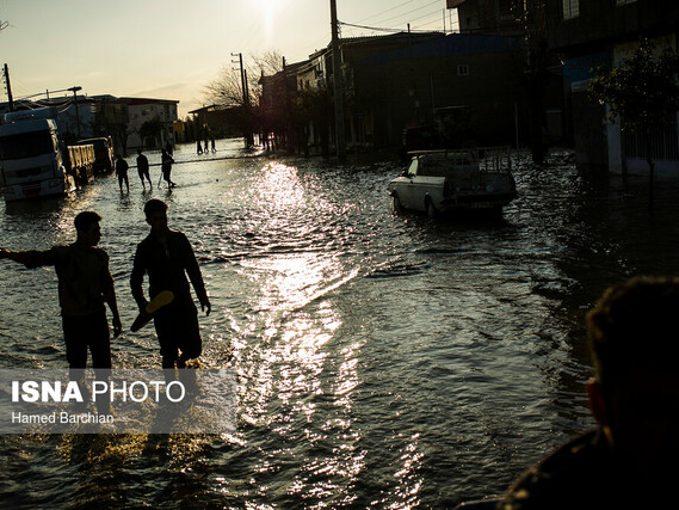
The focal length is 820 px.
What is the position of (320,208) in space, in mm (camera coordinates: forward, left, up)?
(22104, 516, 1259)

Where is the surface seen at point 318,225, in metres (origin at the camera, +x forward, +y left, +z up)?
(18.48, 0.48, 0.67)

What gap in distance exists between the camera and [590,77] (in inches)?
1109

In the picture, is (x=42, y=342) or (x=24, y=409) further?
(x=42, y=342)

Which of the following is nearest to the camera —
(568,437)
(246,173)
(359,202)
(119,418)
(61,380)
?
(568,437)

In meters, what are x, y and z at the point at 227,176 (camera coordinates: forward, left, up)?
(42.16, 5.77, 4.06)

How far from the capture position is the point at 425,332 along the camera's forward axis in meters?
8.33

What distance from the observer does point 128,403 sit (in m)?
6.75

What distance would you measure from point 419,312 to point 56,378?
3924mm

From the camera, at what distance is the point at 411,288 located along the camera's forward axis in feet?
34.9

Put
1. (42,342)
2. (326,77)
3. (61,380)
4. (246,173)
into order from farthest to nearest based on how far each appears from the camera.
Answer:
(326,77) → (246,173) → (42,342) → (61,380)

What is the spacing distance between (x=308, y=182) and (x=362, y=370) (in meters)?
26.7

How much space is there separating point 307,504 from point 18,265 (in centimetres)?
1212

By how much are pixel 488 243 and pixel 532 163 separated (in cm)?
2067

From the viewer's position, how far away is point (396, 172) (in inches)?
1358

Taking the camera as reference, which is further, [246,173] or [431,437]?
[246,173]

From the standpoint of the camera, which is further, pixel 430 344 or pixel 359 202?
pixel 359 202

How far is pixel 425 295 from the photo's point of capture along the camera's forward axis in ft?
33.2

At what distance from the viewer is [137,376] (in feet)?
24.7

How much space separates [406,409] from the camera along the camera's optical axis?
19.9 ft

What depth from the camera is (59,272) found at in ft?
21.0

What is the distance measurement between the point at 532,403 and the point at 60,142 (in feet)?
119

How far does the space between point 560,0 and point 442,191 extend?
14298 mm
